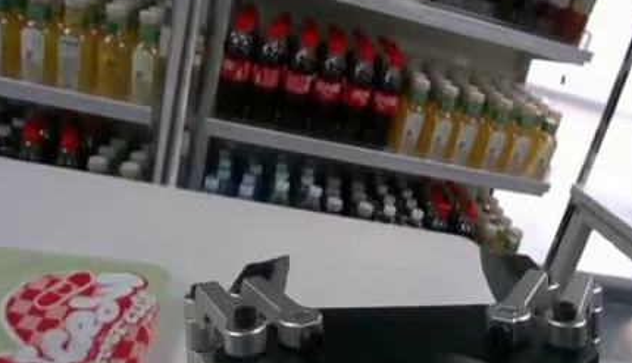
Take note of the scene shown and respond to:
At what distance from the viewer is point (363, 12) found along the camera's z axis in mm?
1363

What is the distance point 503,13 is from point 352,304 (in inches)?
36.51

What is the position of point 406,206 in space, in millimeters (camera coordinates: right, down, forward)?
(242, 66, 1266)

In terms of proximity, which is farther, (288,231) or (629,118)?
(629,118)

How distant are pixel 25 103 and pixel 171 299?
3.691ft

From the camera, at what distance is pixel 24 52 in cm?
106.5

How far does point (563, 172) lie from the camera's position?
178.1 centimetres

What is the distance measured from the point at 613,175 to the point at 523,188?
3.288ft

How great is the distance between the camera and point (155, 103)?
3.427 feet

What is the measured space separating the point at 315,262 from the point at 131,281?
0.190 m

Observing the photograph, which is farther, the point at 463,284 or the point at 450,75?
the point at 450,75

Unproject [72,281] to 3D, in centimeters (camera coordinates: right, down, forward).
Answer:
(-19.1, 7.9, 41.3)

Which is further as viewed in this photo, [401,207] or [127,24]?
[401,207]

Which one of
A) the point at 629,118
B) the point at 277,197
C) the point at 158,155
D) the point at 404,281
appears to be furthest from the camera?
the point at 629,118

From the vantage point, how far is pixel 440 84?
115.9 centimetres

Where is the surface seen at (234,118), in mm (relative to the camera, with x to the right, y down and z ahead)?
(-184, -147, 1138)

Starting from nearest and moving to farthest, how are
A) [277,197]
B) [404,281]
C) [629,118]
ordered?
[404,281]
[277,197]
[629,118]

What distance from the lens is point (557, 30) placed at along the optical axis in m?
1.132

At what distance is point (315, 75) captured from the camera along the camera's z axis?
44.46 inches

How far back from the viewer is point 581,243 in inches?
42.00

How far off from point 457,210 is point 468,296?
0.747m

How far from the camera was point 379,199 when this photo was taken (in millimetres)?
1303

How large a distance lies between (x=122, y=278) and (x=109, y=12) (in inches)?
32.18
